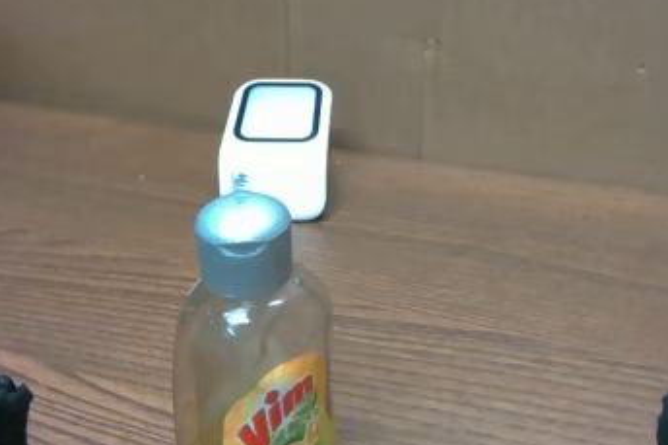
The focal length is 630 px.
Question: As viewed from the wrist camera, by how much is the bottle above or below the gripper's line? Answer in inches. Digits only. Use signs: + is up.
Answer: -3.7

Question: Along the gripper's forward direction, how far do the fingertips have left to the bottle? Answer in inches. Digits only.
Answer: 3.7

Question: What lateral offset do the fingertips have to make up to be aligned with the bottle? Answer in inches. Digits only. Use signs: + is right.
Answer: -1.4

